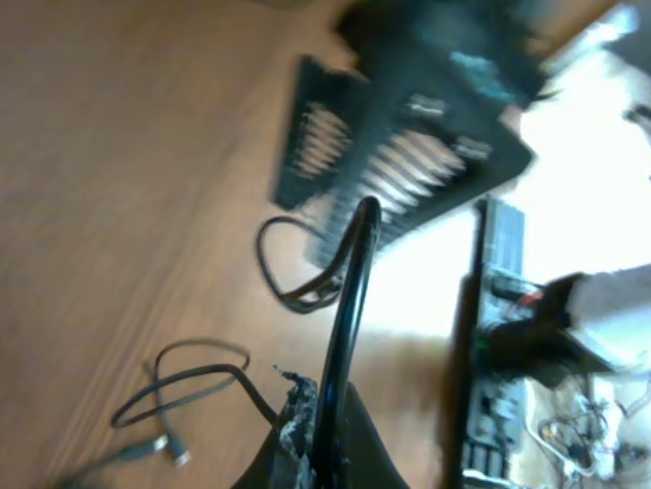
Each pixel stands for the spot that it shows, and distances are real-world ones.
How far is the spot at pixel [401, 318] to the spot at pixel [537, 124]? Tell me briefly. 177.0 centimeters
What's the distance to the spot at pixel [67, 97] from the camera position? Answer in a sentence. The depth is 44.9 centimeters.
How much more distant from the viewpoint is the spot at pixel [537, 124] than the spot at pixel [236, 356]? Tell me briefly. 150.9 centimeters behind.
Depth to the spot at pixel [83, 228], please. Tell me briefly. Close to 41.6 centimeters.
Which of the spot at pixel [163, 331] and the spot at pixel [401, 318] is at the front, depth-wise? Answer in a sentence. The spot at pixel [163, 331] sits closer.
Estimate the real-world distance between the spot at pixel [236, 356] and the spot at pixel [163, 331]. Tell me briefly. About 7.1 centimeters, straight-line.
